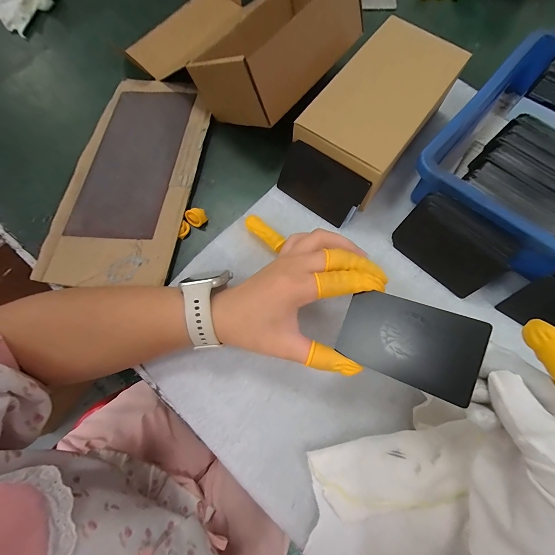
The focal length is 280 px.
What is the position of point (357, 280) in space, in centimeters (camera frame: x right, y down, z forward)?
(5.8, 0.2, 19.9)

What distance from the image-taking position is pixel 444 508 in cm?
20.9

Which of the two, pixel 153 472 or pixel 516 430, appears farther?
pixel 153 472

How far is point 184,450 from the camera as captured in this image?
0.398m

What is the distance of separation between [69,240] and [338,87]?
314 millimetres

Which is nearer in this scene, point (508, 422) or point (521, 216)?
point (508, 422)

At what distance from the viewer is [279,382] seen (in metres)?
0.257

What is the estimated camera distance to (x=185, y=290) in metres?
0.218

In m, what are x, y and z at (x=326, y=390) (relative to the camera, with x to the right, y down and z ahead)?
(0.045, 0.103, 0.253)

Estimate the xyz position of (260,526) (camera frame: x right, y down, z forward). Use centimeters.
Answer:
(-2.2, 31.3, 34.7)

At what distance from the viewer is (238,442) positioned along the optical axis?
0.792ft

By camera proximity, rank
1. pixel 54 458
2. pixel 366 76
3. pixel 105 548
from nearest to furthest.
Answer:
pixel 105 548, pixel 54 458, pixel 366 76

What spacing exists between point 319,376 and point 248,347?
8.6 centimetres

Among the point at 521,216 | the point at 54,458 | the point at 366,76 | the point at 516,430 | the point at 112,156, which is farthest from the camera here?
the point at 112,156

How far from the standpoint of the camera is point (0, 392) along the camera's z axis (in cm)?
18.4

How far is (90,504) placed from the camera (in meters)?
0.210

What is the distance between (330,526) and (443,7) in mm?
639

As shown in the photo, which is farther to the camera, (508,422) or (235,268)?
(235,268)

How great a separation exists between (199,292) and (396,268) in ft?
0.649

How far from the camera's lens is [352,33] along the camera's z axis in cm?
30.9

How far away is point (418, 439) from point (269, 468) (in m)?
0.126

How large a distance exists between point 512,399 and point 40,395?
0.310 m

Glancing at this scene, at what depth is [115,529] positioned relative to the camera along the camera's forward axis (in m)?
0.202
